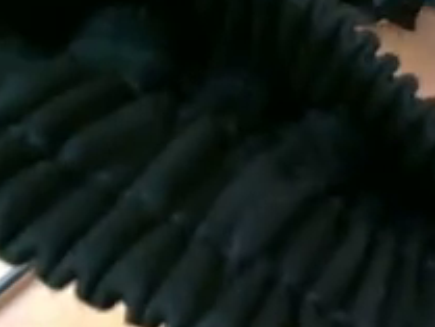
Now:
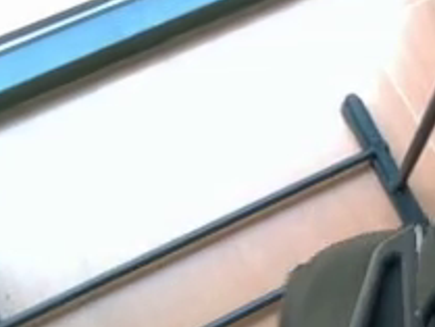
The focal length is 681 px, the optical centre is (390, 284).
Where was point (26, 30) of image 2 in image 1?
out of view
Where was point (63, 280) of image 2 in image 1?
out of view
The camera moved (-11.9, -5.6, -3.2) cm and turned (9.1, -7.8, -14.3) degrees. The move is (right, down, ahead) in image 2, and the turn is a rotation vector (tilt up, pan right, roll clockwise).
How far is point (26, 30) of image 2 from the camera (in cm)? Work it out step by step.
In image 1: out of view, so can't triangulate
Depth ~ 123.0 cm
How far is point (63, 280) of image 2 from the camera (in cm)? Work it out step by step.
In image 1: out of view, so can't triangulate
Depth ~ 117.2 cm
